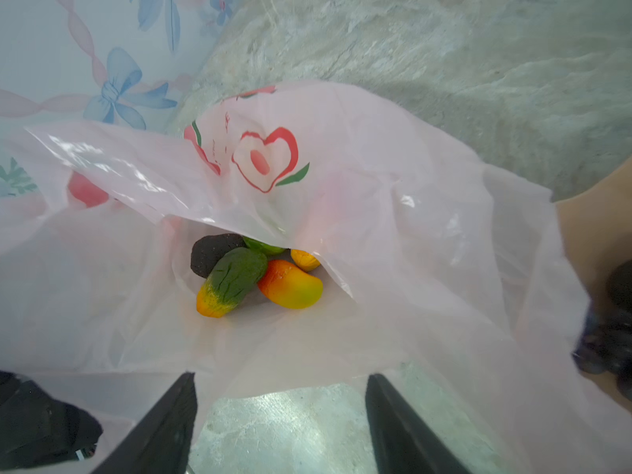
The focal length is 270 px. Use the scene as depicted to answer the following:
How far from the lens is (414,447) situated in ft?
0.215

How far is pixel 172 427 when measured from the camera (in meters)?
0.070

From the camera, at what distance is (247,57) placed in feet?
1.538

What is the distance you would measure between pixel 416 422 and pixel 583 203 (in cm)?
26.1

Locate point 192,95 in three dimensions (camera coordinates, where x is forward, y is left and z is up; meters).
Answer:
(0.483, 0.238, 0.252)

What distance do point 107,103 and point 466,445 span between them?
0.682m

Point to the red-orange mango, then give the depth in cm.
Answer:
[290,289], 27.6 cm

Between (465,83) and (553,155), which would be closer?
(553,155)

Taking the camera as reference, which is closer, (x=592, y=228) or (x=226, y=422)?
(x=592, y=228)

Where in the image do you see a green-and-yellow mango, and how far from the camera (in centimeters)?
(229,283), 25.6 centimeters

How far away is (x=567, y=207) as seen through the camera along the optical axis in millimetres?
237

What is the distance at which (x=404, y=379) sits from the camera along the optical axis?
0.934ft

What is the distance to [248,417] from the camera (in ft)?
1.024

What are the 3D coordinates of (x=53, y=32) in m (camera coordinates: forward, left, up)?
(0.348, 0.390, 0.283)

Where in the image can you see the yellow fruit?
[304,259]

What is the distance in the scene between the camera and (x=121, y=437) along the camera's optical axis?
178mm

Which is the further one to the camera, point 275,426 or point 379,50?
point 379,50

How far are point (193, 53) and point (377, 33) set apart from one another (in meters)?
0.388

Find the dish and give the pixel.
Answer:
[620,196]

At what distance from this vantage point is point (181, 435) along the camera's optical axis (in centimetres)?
7.6

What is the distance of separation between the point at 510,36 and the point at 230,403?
541 millimetres
